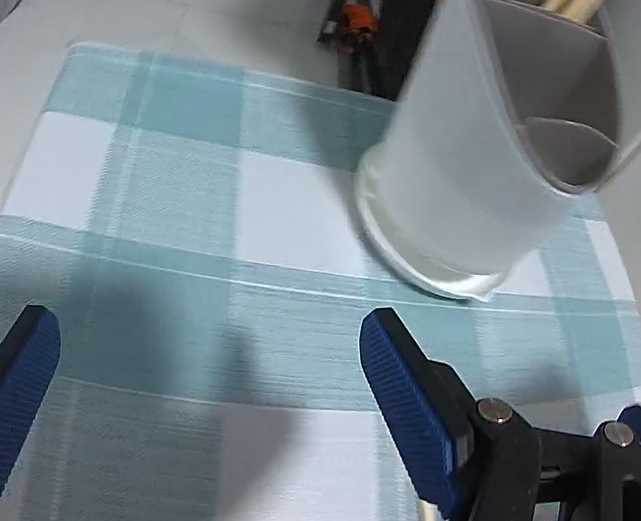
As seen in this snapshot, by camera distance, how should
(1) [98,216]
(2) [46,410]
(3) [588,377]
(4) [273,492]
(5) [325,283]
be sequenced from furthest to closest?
(3) [588,377] → (5) [325,283] → (1) [98,216] → (4) [273,492] → (2) [46,410]

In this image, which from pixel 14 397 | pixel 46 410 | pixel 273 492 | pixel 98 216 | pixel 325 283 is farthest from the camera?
pixel 325 283

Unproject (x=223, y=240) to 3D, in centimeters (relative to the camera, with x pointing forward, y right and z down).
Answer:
(23.0, -4.7, -1.0)

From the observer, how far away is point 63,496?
145 mm

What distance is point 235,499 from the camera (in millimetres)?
171

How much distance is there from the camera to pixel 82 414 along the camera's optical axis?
16.4 centimetres

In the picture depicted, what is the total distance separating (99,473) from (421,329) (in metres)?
0.168

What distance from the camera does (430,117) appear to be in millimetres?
200

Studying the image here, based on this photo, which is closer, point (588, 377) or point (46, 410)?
point (46, 410)

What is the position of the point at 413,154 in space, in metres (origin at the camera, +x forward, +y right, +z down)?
(0.216, 0.044, -0.047)

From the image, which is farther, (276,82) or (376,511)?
(276,82)

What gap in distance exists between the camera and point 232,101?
28.3cm

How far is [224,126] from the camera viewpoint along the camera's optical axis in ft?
0.883

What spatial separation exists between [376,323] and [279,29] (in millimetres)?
1127

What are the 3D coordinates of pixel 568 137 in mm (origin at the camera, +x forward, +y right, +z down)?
(197, 119, -51)

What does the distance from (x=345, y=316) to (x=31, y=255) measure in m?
0.152

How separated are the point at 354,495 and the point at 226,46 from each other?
0.994 m

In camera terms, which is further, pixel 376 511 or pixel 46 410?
pixel 376 511

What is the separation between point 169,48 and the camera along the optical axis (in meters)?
0.904

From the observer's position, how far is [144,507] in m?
0.156

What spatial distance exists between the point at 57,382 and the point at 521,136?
0.204 m

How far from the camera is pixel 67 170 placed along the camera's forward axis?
0.214 meters

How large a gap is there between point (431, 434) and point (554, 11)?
225 millimetres
